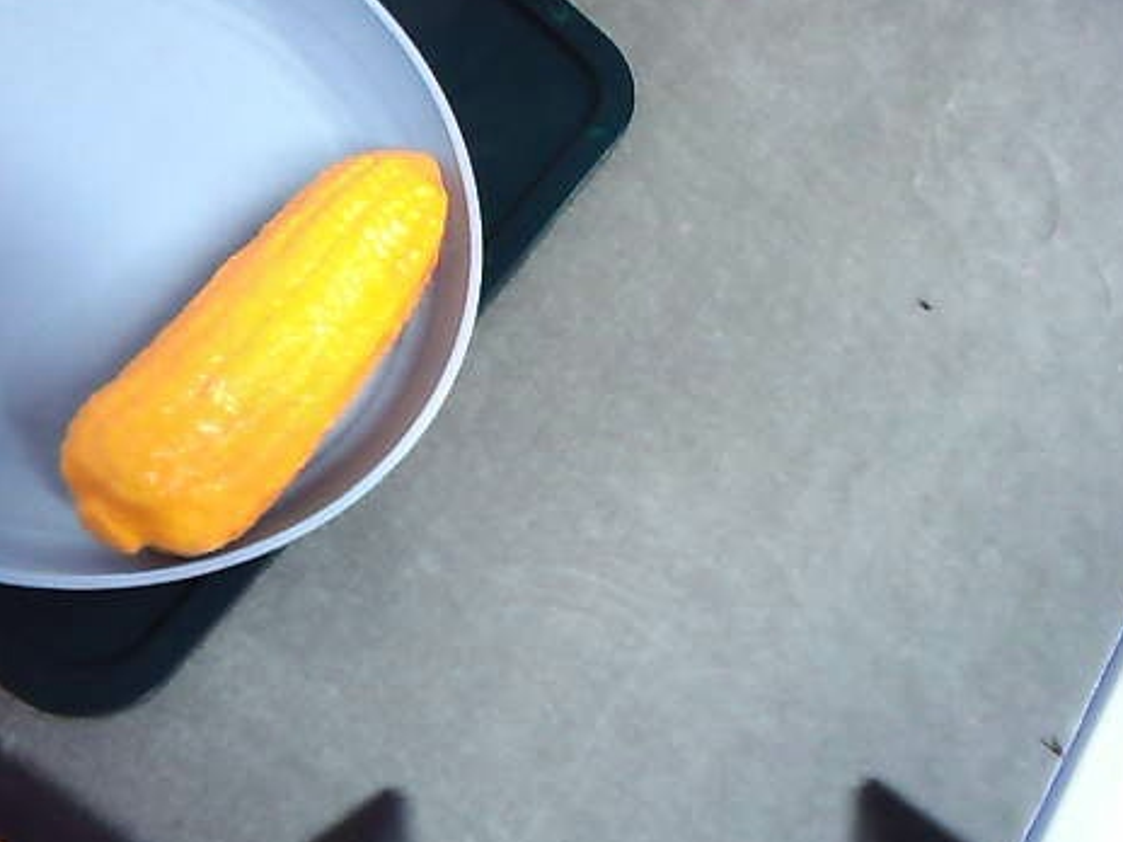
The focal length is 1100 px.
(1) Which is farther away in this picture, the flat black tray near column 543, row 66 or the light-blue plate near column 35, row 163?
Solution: the flat black tray
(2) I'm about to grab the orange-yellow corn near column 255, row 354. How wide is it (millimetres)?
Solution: Roughly 47 millimetres.
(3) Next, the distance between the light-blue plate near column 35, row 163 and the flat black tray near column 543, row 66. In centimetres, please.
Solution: About 15.7 centimetres, straight-line.
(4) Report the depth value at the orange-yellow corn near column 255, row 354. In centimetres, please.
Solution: 26.9 centimetres or so.
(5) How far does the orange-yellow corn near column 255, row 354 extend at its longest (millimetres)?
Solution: I'd say 127 millimetres.
